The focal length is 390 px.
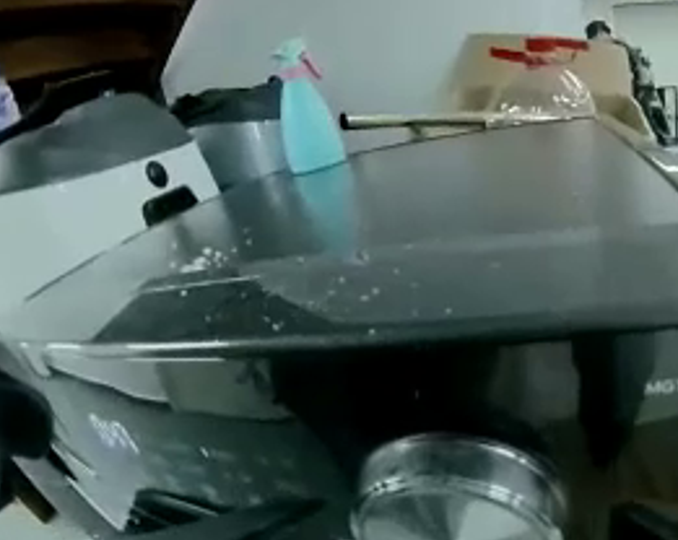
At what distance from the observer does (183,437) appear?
15.4cm

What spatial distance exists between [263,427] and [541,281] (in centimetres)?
9.9

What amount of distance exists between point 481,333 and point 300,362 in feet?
0.167

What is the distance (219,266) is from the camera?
0.213m

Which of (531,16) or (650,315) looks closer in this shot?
(650,315)

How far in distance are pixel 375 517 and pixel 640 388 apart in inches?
3.13

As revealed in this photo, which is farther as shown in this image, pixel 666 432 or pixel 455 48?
pixel 455 48

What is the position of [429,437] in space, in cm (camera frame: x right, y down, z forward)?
(2.3, 4.5, 9.8)

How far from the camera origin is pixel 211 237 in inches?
10.07

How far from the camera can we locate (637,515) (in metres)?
0.055

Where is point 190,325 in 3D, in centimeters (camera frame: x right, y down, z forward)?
(-5.4, 1.9, 14.5)

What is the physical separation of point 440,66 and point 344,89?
0.391 metres

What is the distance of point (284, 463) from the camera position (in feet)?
0.430

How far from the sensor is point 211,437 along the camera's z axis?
0.144 m

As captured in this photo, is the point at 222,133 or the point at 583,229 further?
the point at 222,133

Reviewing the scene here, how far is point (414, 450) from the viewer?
0.320 feet

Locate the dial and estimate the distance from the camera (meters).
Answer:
(458, 512), 0.086 meters

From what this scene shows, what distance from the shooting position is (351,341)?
0.101m
